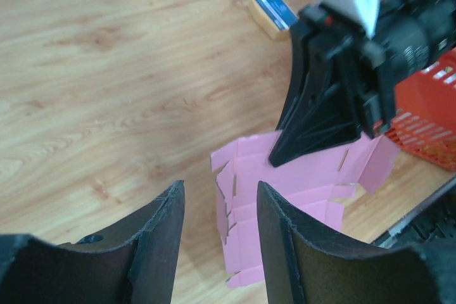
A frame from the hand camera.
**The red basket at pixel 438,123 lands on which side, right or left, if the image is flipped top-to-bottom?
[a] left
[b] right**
b

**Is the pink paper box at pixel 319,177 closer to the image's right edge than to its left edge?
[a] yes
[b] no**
a

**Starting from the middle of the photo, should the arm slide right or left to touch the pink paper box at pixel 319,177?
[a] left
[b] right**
b

